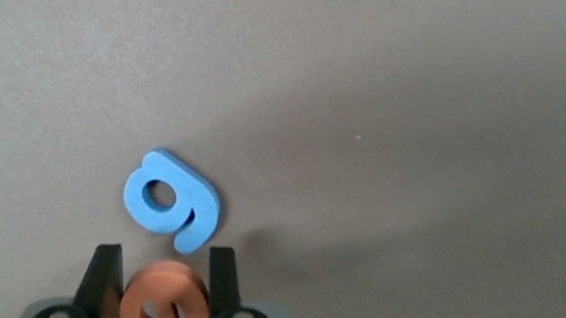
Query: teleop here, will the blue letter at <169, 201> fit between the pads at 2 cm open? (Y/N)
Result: N
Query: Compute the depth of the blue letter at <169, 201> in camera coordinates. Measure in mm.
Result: around 186 mm
